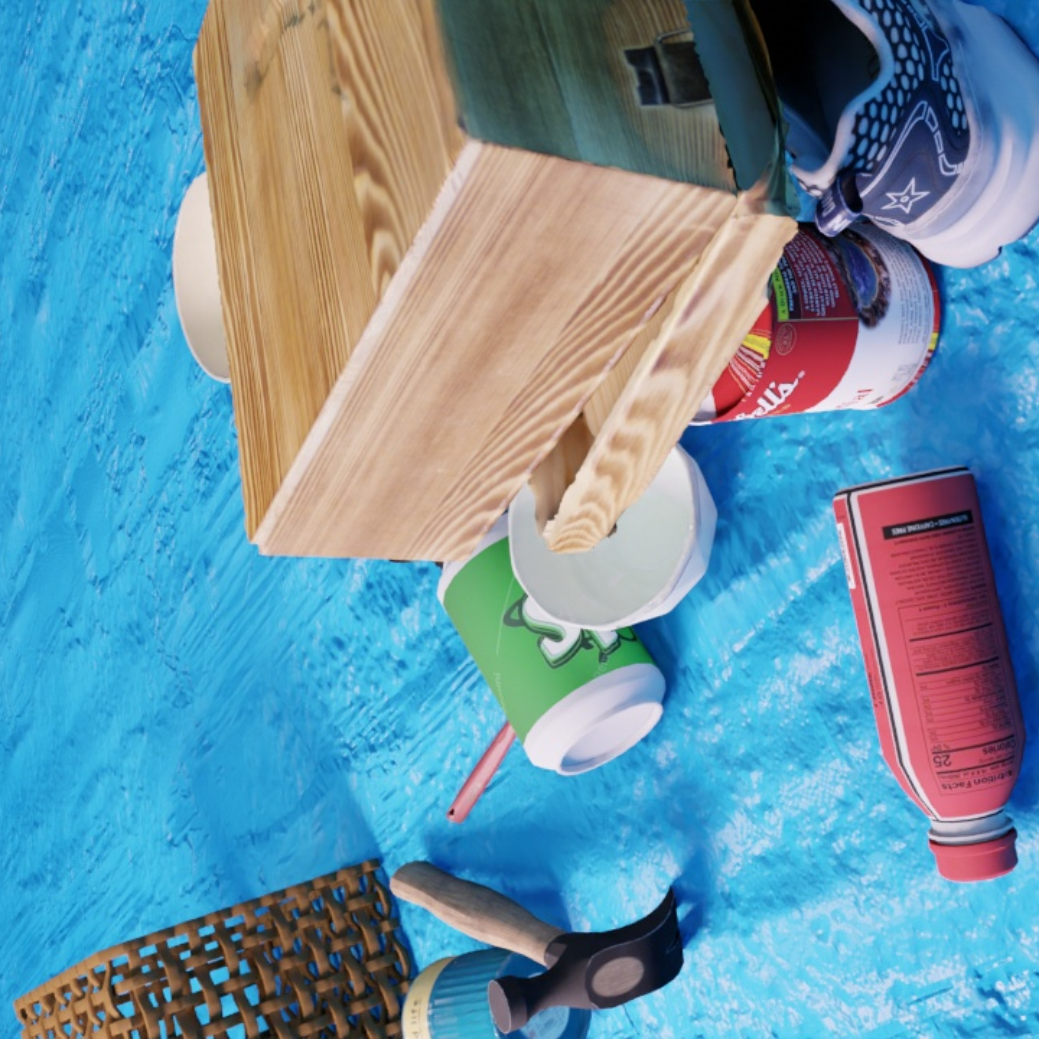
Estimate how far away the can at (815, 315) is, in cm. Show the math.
Edges: (693, 423), (933, 271)
Actual size ~ 12.5 cm
Apparent size = sqrt((933 - 693)**2 + (423 - 271)**2) = 284 px
Focal length ~ 1320 px
Distance = focal length * actual size / apparent size = 1320 * 12.5 / 284 = 58.1 cm
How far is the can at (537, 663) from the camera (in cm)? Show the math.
Edges: (483, 538), (625, 751)
Actual size ~ 14.8 cm
Apparent size = sqrt((625 - 483)**2 + (751 - 538)**2) = 256 px
Distance = focal length * actual size / apparent size = 1320 * 14.8 / 256 = 76.3 cm
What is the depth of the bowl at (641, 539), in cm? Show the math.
Edges: (513, 572), (716, 517)
Actual size ~ 11.3 cm
Apparent size = sqrt((716 - 513)**2 + (572 - 517)**2) = 210 px
Distance = focal length * actual size / apparent size = 1320 * 11.3 / 210 = 71.0 cm
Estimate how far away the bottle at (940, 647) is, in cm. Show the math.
Edges: (900, 477), (982, 881)
Actual size ~ 18.1 cm
Apparent size = sqrt((982 - 900)**2 + (881 - 477)**2) = 412 px
Distance = focal length * actual size / apparent size = 1320 * 18.1 / 412 = 58.0 cm
